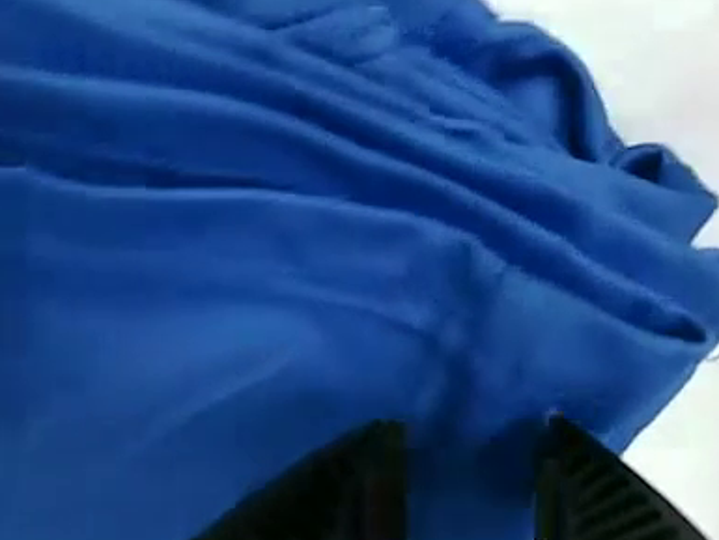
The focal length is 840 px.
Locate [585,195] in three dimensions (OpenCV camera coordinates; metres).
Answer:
(0.036, -0.012, 0.135)

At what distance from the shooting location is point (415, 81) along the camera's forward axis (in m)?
0.14

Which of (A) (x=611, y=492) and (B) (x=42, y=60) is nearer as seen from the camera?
(A) (x=611, y=492)

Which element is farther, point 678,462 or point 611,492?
point 678,462

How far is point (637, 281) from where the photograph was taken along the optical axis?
138 millimetres

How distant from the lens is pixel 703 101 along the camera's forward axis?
0.471 ft

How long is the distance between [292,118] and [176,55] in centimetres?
1.9

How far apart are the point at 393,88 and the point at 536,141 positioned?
25 millimetres

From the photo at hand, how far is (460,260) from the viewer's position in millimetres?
138

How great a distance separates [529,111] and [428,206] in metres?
0.02

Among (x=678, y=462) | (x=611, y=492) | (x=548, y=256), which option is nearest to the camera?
(x=611, y=492)

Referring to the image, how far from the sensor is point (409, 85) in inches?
5.33

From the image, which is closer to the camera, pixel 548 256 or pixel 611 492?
pixel 611 492

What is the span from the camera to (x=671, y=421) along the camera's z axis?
6.56 inches

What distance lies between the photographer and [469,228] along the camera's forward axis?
5.41 inches

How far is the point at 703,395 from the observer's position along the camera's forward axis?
16.4cm

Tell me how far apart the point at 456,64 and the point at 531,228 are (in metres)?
0.03

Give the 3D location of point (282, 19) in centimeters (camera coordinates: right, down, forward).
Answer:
(-1.2, -3.8, 13.5)

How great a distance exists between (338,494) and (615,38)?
0.287 ft

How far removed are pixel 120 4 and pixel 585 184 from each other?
0.08 metres

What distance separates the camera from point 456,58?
137mm

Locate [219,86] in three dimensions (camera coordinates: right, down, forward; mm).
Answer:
(-21, -28, 136)

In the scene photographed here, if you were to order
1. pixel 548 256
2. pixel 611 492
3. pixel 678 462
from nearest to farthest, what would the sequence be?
pixel 611 492 → pixel 548 256 → pixel 678 462
